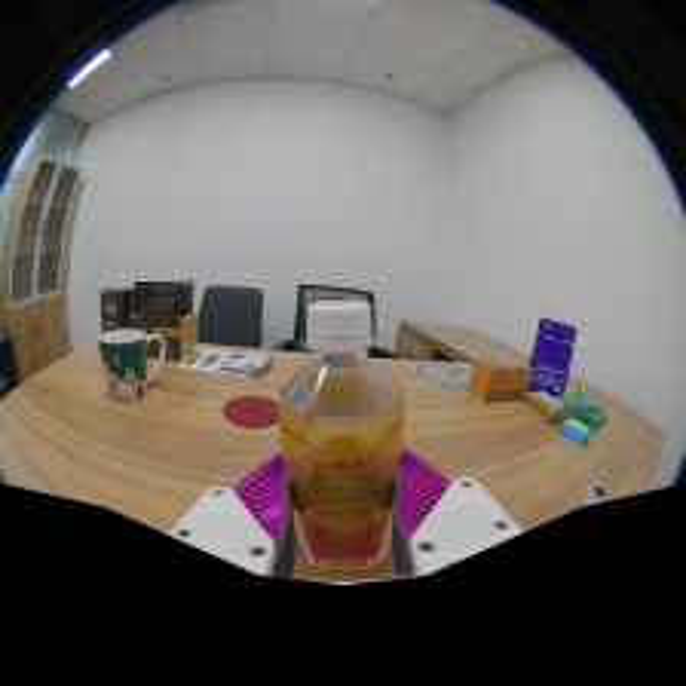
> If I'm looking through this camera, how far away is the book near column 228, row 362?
0.523 m
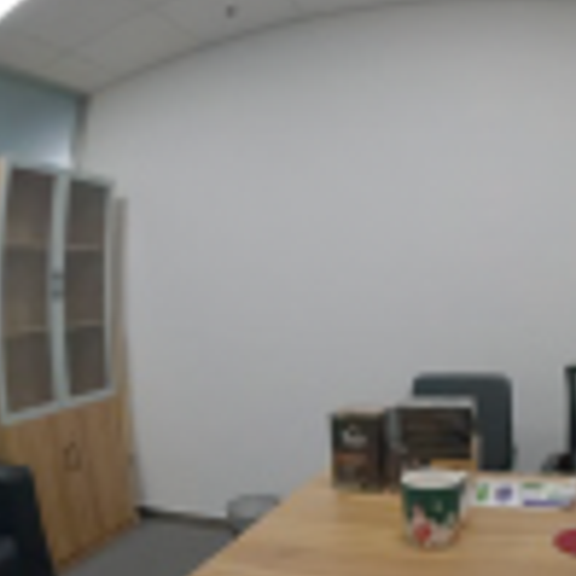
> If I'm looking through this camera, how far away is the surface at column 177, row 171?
2.508 m
